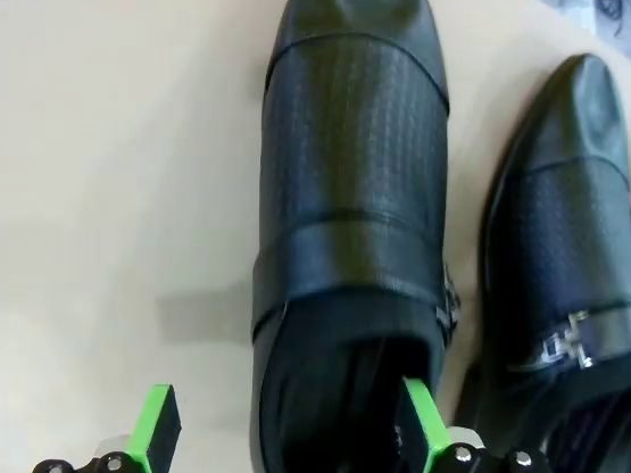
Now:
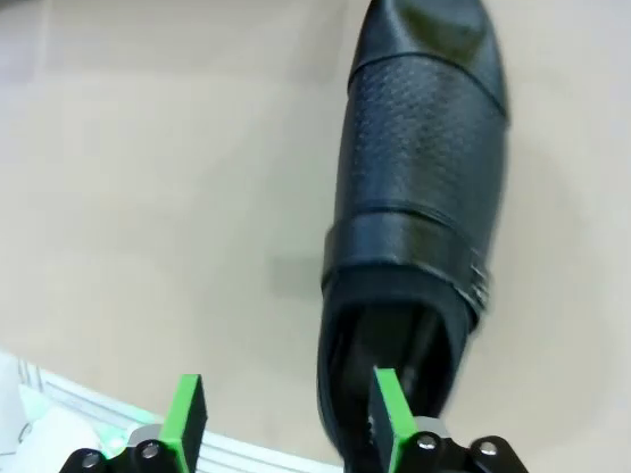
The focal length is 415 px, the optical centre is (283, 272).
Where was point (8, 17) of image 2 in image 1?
out of view
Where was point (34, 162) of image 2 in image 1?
out of view
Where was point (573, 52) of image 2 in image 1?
[40, 365]
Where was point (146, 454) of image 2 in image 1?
on the gripper
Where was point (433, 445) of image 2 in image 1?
on the gripper
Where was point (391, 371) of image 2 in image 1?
on the gripper
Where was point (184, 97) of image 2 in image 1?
out of view
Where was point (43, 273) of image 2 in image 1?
out of view
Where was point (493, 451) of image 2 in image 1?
on the gripper
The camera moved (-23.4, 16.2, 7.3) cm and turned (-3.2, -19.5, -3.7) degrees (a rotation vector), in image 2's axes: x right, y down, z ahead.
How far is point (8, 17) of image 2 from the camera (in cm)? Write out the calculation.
In image 1: out of view, so can't triangulate
Estimated depth ≈ 24.5 cm
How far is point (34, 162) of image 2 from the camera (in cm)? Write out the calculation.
In image 1: out of view, so can't triangulate
Estimated depth ≈ 28.6 cm
